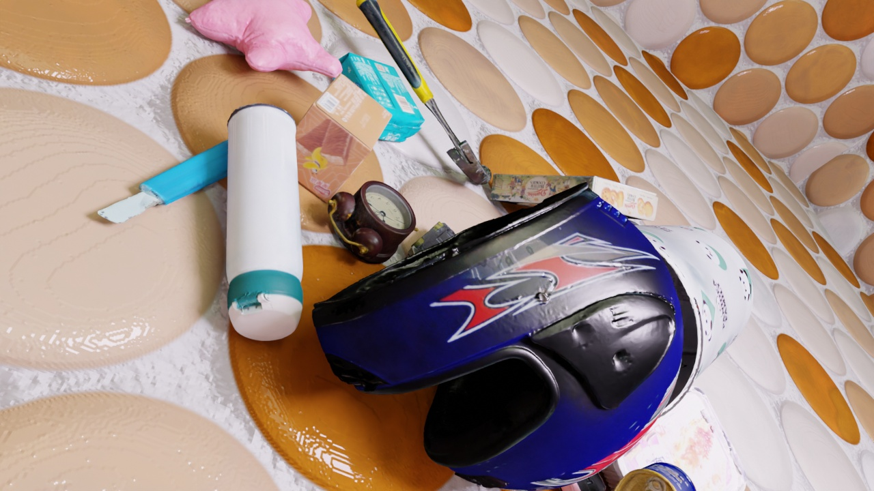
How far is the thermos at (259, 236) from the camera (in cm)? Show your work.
Opposite edges: (265, 104), (263, 341)
Physical size across the line of sight ≈ 21.7 cm
Size in pixels = √((265 − 263)² + (341 − 104)²) = 237 px
Focal length ≈ 630 px
Distance from the camera = focal length × physical size ÷ size in pixels = 630 × 21.7 ÷ 237 = 57.7 cm
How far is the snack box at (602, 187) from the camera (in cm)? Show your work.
Opposite edges: (490, 181), (657, 202)
Physical size across the line of sight ≈ 25.5 cm
Size in pixels = √((657 − 490)² + (202 − 181)²) = 168 px
Distance from the camera = focal length × physical size ÷ size in pixels = 630 × 25.5 ÷ 168 = 95.6 cm
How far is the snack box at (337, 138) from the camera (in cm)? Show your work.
Opposite edges: (372, 97), (300, 184)
Physical size across the line of sight ≈ 12.7 cm
Size in pixels = √((372 − 300)² + (184 − 97)²) = 113 px
Distance from the camera = focal length × physical size ÷ size in pixels = 630 × 12.7 ÷ 113 = 70.8 cm
